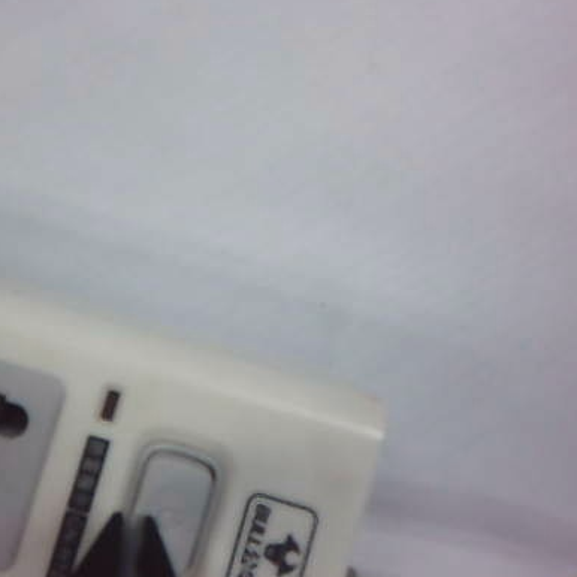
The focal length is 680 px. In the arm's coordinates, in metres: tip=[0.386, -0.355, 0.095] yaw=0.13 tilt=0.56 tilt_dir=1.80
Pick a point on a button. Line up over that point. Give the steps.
Button: at (177, 482)
Spot straight below the gripper: (149, 486)
Error right in the picture: about 0.005 m
Error up in the picture: about 0.000 m
Picture right, in the arm's axes = (cos(yaw), sin(yaw)) = (cos(0.13), sin(0.13)) = (0.992, 0.130)
Picture up, in the arm's axes = (-sin(yaw), cos(yaw)) = (-0.130, 0.992)
Move = error right * picture right + error up * picture up = 0.005 * (0.992, 0.130) + 0.000 * (-0.130, 0.992) = (0.005, 0.001) m
Goal = tip + move = (0.386, -0.355) + (0.005, 0.001) = (0.391, -0.354) m
Distance to move = sqrt(0.005^2 + 0.001^2) = 0.005 m
Lined up to begin with (within 0.02 m)? 0.005 < 0.02, so yes
